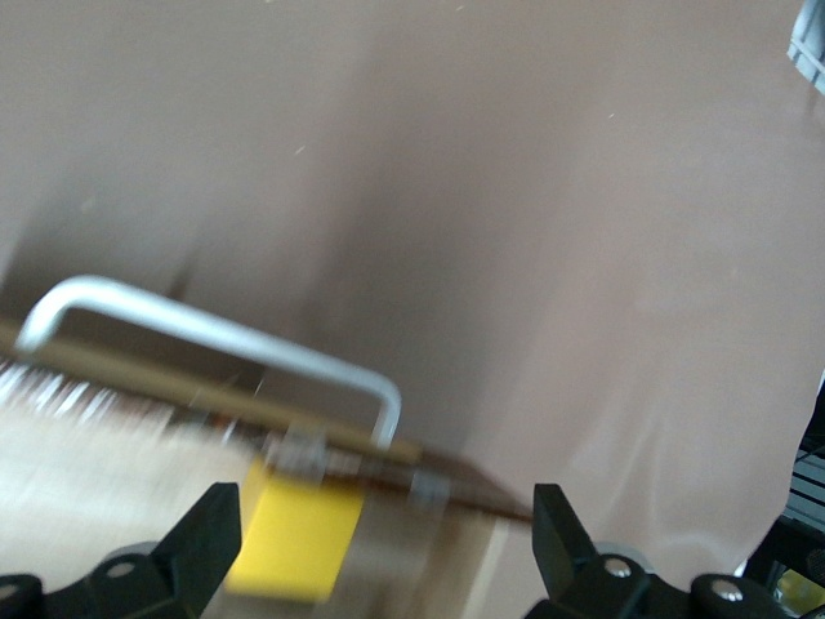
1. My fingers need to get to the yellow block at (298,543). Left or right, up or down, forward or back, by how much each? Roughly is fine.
left by 0.05 metres, down by 0.06 metres and forward by 0.08 metres
